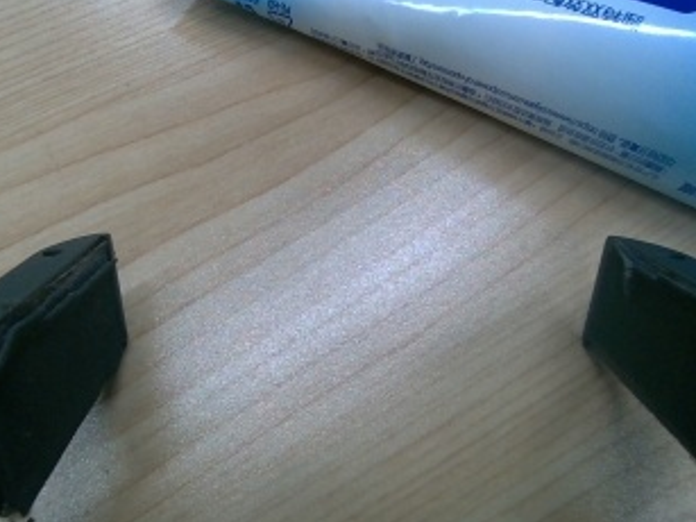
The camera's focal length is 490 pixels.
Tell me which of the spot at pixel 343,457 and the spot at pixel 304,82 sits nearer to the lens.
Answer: spot at pixel 343,457
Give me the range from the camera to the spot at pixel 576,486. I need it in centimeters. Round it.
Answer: 9
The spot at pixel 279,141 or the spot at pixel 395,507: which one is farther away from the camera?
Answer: spot at pixel 279,141
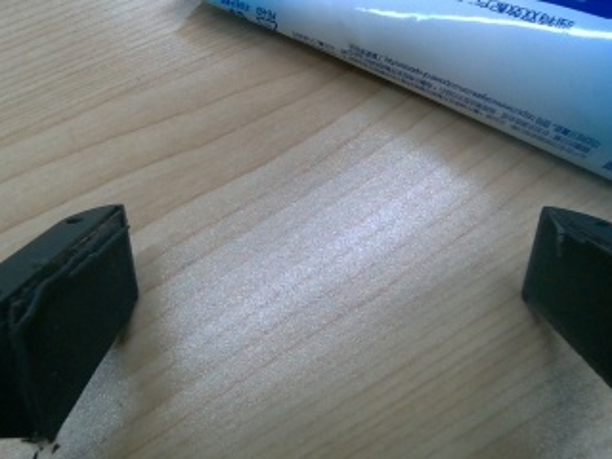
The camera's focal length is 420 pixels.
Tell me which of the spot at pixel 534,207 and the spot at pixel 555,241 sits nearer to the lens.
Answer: spot at pixel 555,241
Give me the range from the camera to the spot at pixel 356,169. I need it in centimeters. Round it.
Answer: 11
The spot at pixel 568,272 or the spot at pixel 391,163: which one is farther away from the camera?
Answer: spot at pixel 391,163
